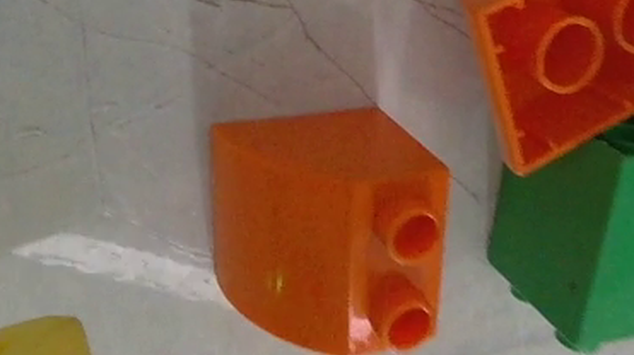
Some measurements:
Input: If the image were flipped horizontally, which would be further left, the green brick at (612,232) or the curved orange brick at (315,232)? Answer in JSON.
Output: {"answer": "the green brick"}
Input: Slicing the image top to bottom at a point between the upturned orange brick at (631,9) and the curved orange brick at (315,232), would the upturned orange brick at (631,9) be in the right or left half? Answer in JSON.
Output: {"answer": "right"}
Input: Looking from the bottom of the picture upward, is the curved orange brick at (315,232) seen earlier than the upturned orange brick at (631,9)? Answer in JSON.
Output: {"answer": "yes"}
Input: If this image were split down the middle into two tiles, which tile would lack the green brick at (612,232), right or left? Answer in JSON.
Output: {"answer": "left"}
